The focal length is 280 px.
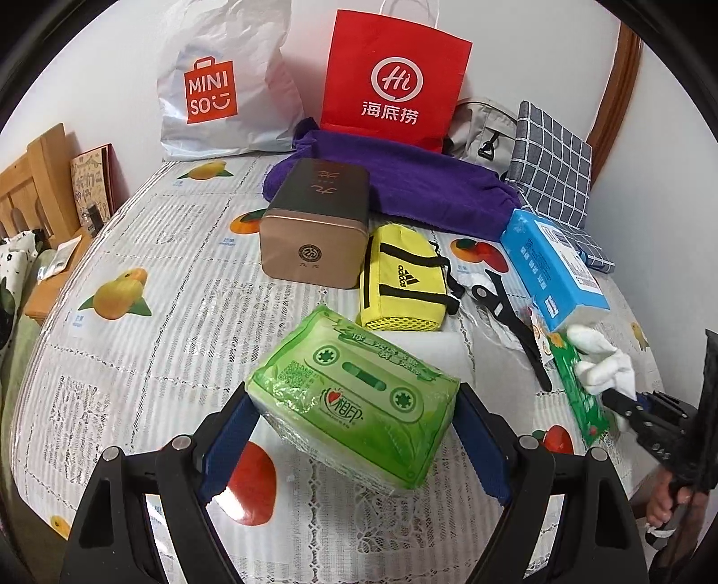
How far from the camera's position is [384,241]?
23.7 cm

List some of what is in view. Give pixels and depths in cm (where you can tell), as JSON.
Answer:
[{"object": "green tissue pack", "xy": [355, 402], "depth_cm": 9.2}, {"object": "grey checked cushion", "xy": [554, 166], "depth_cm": 37.8}, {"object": "red paper bag", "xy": [395, 77], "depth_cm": 32.0}, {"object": "fruit-print table cloth", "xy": [148, 342], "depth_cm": 16.5}, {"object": "purple towel", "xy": [404, 189]}, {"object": "black strap", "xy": [512, 315], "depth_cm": 23.0}]

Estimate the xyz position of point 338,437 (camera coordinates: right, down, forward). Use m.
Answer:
(-0.005, 0.042, 0.086)

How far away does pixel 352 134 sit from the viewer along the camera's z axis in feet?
1.327

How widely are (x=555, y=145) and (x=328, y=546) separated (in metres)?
0.661

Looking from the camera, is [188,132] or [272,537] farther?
[188,132]

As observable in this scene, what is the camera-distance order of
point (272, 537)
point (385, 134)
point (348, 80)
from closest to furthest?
point (272, 537)
point (348, 80)
point (385, 134)

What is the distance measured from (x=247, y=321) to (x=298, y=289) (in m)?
0.052

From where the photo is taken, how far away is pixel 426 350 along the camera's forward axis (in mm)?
165

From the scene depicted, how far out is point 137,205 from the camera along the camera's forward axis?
263 mm

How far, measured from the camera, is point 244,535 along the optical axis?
10.8cm

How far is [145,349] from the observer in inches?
6.34

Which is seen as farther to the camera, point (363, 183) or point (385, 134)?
point (385, 134)

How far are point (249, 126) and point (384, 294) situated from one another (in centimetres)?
33.8

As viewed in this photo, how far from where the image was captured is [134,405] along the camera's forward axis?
0.135 meters

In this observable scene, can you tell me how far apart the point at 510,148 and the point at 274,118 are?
427 millimetres

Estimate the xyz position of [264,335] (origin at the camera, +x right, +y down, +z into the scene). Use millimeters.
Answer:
(-65, 17, 191)

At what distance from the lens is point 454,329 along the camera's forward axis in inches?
8.92
